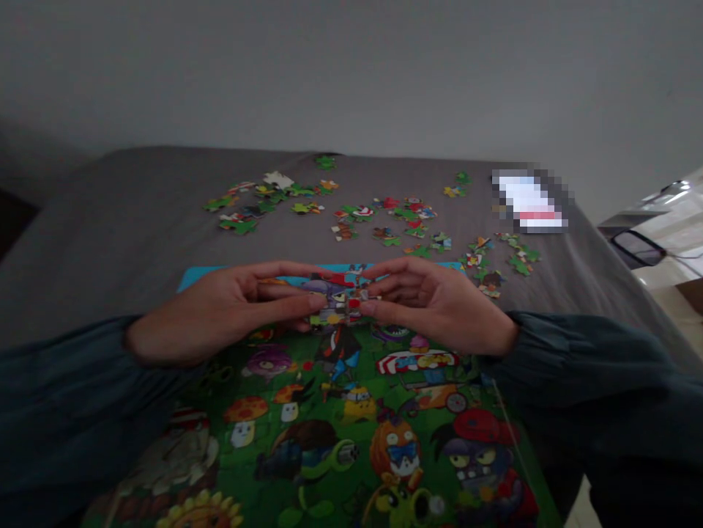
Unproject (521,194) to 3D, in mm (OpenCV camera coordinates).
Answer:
(284, -156, 352)

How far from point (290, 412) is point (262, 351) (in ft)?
0.22

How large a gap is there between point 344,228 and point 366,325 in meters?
0.16

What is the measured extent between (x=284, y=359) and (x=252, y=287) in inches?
3.57

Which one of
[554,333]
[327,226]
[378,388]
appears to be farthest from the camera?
[327,226]

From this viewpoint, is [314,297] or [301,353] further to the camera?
[301,353]

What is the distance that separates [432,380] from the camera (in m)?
0.20

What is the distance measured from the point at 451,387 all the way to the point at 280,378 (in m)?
0.15

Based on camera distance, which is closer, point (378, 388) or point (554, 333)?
point (554, 333)

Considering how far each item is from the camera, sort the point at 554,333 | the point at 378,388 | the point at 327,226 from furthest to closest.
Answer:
the point at 327,226
the point at 378,388
the point at 554,333

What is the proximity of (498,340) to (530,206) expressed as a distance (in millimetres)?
325

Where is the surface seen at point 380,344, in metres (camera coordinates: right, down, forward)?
(0.028, 0.101, 0.220)

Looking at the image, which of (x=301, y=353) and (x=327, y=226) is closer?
(x=301, y=353)

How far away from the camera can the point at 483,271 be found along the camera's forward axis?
27.2 cm

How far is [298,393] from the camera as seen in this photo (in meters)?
0.20

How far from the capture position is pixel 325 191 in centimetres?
33.8

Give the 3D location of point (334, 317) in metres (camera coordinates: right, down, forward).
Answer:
(-0.012, 0.058, 0.194)

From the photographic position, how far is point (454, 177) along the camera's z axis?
36.8cm

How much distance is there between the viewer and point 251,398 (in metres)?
0.20

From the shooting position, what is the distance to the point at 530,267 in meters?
0.28

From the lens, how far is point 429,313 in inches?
6.35

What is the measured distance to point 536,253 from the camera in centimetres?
28.7

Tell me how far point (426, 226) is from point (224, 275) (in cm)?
24.2
